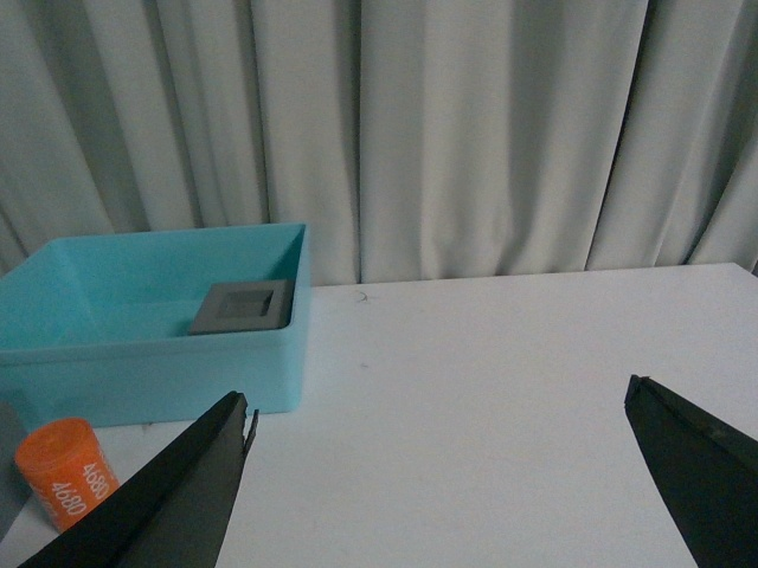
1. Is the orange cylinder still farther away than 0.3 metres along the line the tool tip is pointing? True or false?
False
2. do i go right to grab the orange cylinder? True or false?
False
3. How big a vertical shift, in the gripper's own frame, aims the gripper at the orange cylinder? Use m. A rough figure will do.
0.20 metres down
